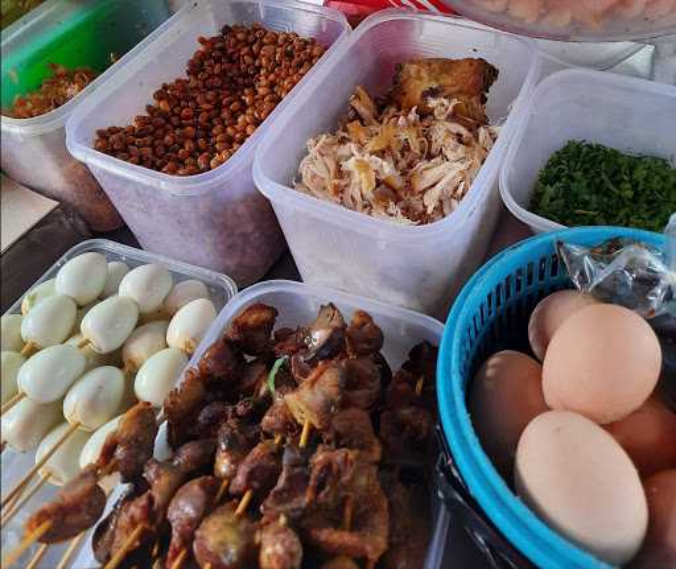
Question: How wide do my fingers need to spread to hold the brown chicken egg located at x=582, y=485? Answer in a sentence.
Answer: The span of the brown chicken egg located at x=582, y=485 from edge to edge is 4.1cm.

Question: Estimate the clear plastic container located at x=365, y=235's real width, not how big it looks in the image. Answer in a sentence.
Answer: In reality, the clear plastic container located at x=365, y=235 is 12.7cm wide.

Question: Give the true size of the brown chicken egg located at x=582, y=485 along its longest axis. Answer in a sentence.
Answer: From one end to the other, the brown chicken egg located at x=582, y=485 is roughly 6.5cm.

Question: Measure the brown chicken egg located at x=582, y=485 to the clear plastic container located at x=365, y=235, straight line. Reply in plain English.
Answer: Straight-line distance, the brown chicken egg located at x=582, y=485 to the clear plastic container located at x=365, y=235: 17.3cm.

